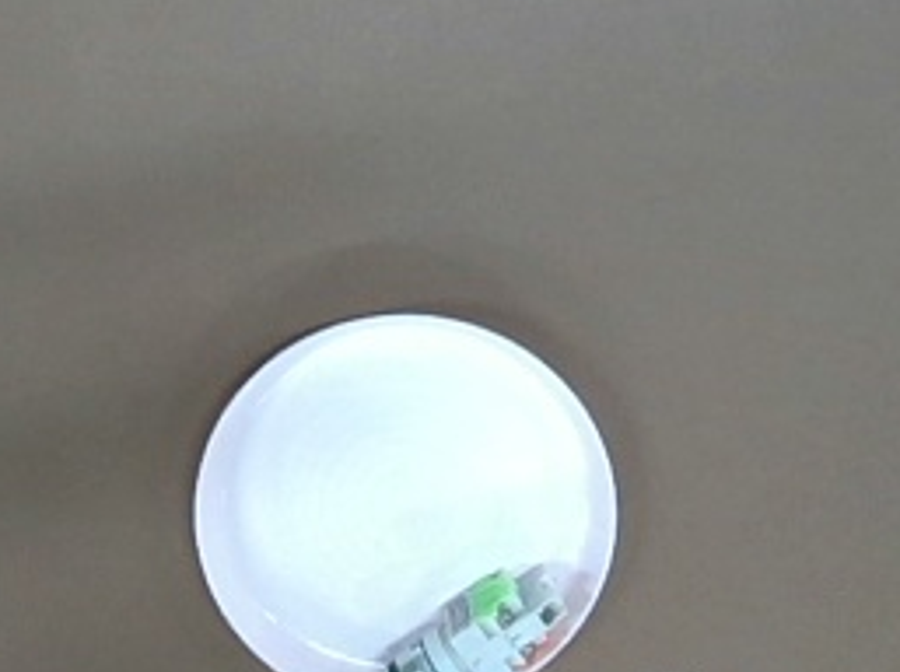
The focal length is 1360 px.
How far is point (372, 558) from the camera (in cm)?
60.8
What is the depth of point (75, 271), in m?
0.597
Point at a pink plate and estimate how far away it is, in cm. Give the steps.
Pixel: (337, 505)
Edge pixels: (259, 367), (551, 659)
Apparent size = sqrt((551 - 259)^2 + (659 - 367)^2) = 413 px
Actual size: about 18.0 cm
Distance = focal length * actual size / apparent size = 1360 * 18.0 / 413 = 59.3 cm
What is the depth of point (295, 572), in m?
0.609
